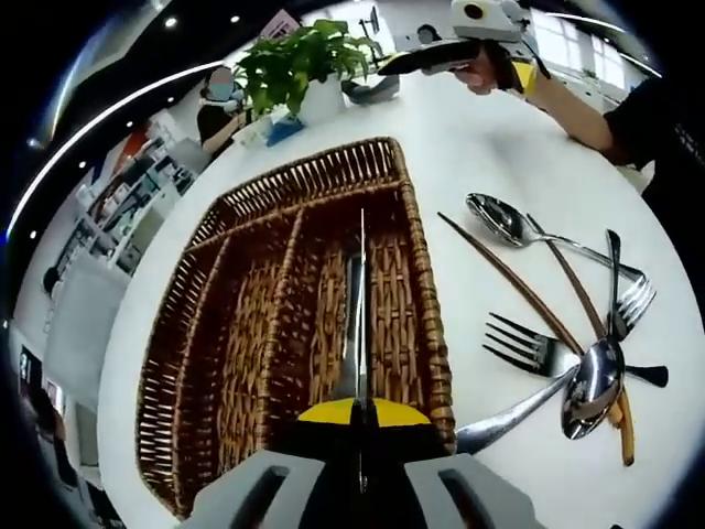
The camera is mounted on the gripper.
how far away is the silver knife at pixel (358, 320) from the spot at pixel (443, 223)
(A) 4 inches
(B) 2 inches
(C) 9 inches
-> A
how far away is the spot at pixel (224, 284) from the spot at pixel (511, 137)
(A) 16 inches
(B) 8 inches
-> A
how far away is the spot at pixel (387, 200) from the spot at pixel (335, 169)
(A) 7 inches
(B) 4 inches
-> B
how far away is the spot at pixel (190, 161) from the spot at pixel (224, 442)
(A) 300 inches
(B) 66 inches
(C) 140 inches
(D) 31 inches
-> B
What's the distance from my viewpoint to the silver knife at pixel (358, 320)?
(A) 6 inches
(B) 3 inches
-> A
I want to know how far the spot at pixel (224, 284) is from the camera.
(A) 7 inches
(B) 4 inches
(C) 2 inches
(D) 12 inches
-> A
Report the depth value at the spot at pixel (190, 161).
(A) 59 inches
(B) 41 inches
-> B
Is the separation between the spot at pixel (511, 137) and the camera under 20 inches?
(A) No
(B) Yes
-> B
